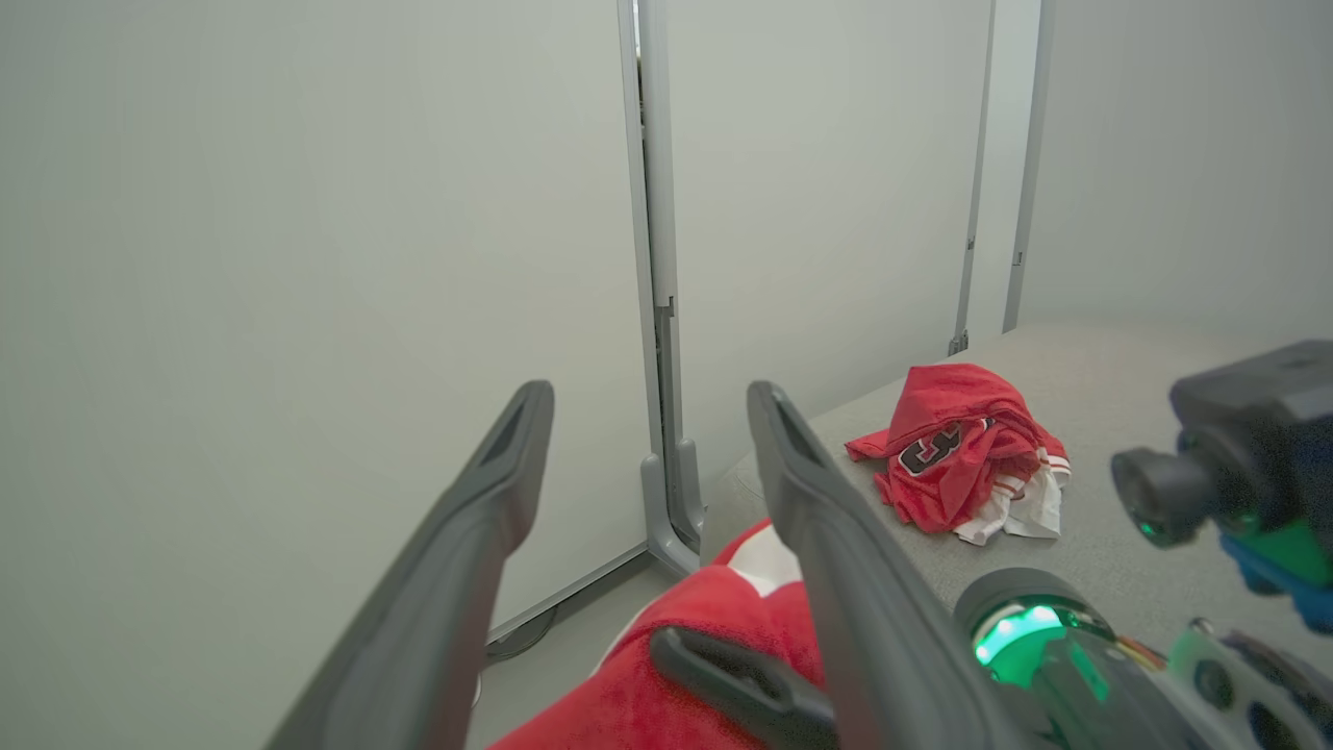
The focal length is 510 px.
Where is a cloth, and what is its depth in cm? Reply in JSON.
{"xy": [974, 477], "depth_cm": 41.9}
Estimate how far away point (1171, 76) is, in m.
0.93
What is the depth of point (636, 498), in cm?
87.6
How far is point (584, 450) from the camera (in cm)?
78.5
